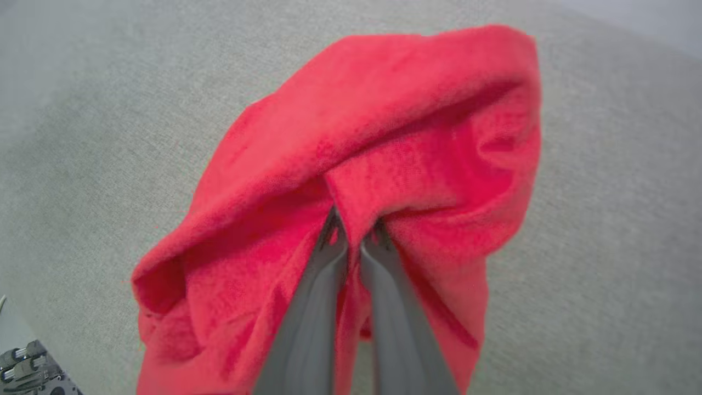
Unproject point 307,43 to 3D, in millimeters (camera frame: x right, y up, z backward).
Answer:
(-36, 131, -232)

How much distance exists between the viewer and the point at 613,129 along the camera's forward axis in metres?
0.185

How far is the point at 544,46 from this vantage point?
0.222 meters

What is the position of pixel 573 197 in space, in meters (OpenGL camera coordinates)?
(0.142, -0.002, -0.166)

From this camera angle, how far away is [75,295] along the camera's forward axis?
0.591ft

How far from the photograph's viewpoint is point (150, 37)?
25.2 centimetres

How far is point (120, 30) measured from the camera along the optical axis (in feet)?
0.860

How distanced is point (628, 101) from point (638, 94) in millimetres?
15

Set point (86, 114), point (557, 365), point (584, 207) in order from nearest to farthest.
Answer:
point (557, 365) → point (584, 207) → point (86, 114)

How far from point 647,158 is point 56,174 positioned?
453 mm

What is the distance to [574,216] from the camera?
0.531ft

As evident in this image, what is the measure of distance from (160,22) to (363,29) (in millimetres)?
207

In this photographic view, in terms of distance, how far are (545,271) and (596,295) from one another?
3.1 centimetres

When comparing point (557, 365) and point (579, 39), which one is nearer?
point (557, 365)

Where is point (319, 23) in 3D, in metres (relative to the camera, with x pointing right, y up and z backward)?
(-0.028, 0.156, -0.242)

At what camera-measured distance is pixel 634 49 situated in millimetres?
225

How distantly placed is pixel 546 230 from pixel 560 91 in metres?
0.117

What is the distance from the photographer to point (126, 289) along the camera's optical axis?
0.176m

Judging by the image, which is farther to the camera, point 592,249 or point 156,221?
point 156,221

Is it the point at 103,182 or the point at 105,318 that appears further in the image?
the point at 103,182

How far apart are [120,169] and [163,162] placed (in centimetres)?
3.8

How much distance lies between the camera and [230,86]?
0.219 meters

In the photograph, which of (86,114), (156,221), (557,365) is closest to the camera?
(557,365)
